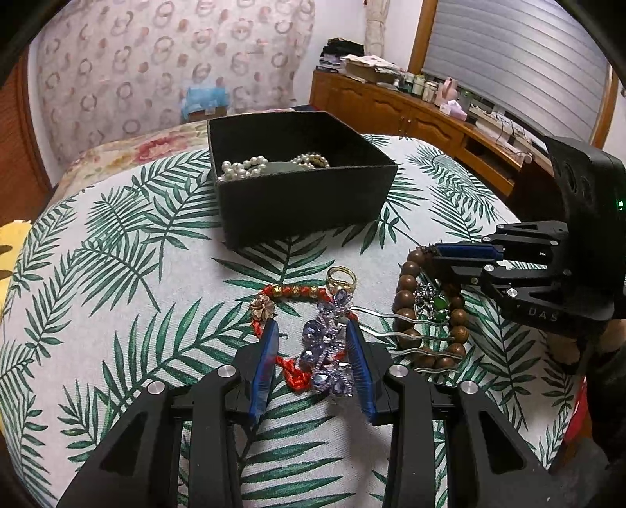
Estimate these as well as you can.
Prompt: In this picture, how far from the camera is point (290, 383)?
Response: 4.3 in

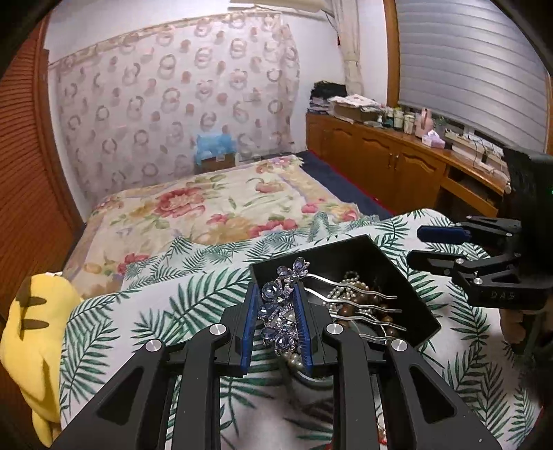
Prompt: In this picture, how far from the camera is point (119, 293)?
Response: 8.7 in

